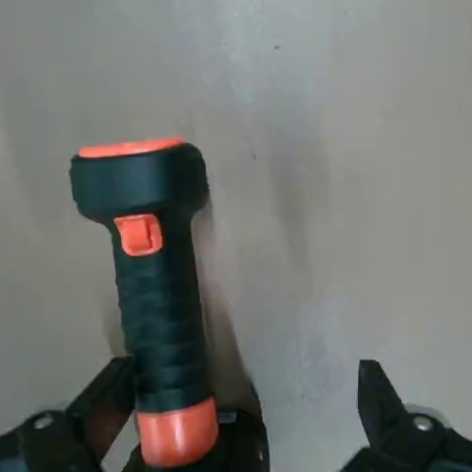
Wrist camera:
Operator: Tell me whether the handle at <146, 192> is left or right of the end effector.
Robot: left
